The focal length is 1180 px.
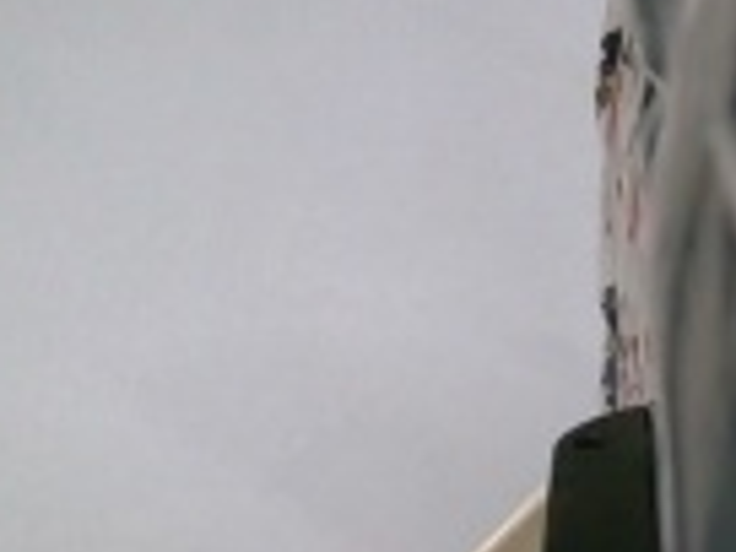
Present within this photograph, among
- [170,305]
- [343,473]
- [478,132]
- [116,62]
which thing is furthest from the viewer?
[116,62]

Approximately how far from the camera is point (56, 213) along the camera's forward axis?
423 mm

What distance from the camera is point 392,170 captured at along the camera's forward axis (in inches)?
16.49

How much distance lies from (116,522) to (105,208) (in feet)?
0.408

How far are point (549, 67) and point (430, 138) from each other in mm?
55

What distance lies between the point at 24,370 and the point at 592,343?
16.8 cm

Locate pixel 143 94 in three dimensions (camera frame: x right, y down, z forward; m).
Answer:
(-0.076, -0.063, 0.460)

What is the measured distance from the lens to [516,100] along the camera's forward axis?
1.427 ft

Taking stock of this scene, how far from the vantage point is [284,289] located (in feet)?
1.273

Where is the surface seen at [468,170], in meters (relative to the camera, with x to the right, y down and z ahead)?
(0.035, -0.036, 0.414)

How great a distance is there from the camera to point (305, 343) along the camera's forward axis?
1.219ft

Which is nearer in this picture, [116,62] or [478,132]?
[478,132]

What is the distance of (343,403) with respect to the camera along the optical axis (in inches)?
13.91

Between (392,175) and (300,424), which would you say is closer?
(300,424)

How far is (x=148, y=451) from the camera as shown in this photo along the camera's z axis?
35.2 centimetres

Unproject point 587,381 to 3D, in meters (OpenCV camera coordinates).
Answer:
(0.065, 0.031, 0.346)

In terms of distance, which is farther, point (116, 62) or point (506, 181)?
point (116, 62)

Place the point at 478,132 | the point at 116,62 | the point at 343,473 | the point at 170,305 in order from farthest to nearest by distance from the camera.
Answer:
the point at 116,62
the point at 478,132
the point at 170,305
the point at 343,473

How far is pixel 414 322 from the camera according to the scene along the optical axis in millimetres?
371

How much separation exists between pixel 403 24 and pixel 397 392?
17.6 cm

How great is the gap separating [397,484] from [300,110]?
0.165m

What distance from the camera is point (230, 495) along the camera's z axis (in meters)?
0.337

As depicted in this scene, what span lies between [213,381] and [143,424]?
0.076 ft
